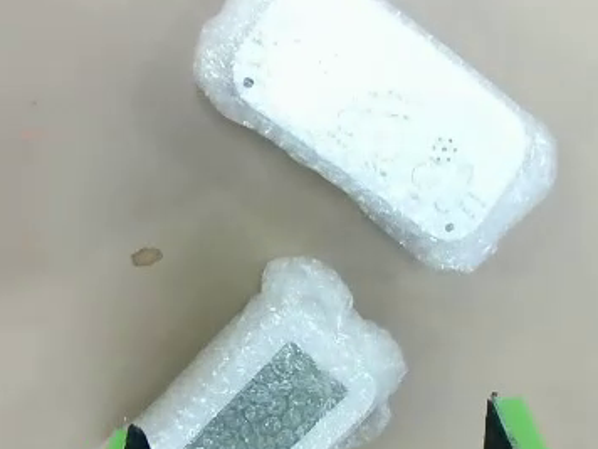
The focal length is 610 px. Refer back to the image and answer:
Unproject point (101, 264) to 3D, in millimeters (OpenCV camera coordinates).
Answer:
(-106, 21, 315)

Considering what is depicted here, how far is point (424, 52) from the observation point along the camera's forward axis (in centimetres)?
25.7

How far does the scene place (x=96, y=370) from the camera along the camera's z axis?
0.325 metres

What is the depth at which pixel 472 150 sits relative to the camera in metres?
0.266

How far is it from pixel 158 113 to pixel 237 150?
0.045 metres

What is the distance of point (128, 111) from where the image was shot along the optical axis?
30.2 centimetres

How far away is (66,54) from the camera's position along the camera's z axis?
0.294 m

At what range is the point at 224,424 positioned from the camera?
0.282 metres

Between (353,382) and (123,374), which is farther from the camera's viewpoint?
(123,374)

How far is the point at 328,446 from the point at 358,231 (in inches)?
4.47

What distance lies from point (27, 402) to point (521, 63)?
0.345m

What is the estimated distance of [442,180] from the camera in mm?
268

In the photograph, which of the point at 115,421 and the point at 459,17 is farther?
the point at 115,421

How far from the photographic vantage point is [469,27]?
1.011ft

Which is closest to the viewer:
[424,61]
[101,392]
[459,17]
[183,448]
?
[424,61]

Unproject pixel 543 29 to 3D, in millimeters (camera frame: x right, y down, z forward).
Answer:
(137, -110, 311)

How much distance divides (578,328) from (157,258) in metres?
0.255

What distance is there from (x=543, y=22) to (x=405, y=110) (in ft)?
0.398

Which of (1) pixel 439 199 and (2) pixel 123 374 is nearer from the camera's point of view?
(1) pixel 439 199

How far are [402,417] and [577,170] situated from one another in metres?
0.179

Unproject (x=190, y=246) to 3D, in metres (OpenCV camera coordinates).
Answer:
(-0.057, 0.011, 0.317)

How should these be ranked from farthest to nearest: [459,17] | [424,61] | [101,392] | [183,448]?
[101,392], [459,17], [183,448], [424,61]

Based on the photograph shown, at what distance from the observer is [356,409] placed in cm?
28.6
